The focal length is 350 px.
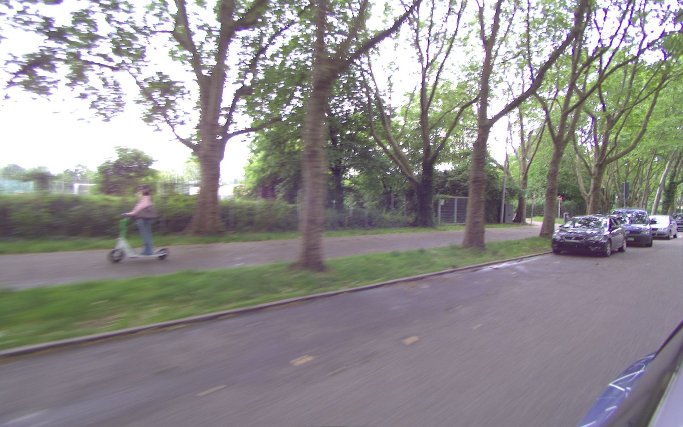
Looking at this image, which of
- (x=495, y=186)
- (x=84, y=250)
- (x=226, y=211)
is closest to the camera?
(x=84, y=250)

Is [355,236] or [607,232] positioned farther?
[355,236]

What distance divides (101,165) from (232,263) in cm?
1630

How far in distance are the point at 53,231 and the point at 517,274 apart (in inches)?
574

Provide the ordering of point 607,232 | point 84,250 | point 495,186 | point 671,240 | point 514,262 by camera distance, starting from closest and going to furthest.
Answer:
point 84,250
point 514,262
point 607,232
point 671,240
point 495,186

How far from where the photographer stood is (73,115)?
57.4ft

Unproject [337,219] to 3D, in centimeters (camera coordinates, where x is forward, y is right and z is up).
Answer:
(1910, 3, -50)

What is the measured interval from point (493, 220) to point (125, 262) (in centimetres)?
2851

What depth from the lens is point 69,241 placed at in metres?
10.4

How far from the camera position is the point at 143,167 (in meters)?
21.9

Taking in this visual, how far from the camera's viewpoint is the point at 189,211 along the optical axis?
14.3 meters

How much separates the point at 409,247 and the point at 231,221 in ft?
27.6

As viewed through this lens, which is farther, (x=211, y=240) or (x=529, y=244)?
(x=529, y=244)

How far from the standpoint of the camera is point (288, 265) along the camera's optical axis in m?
8.04

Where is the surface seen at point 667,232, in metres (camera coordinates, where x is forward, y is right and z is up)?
(21.16, 19.80, -1.32)

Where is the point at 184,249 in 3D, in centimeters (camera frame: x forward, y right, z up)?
(1054, -454, -114)

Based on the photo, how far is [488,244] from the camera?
1369 cm

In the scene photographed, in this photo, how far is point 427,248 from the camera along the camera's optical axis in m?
12.3

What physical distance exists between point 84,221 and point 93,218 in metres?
0.30

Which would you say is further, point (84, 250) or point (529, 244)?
point (529, 244)

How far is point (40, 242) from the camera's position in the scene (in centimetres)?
1007

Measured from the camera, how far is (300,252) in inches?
317

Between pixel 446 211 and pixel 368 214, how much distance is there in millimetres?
11051
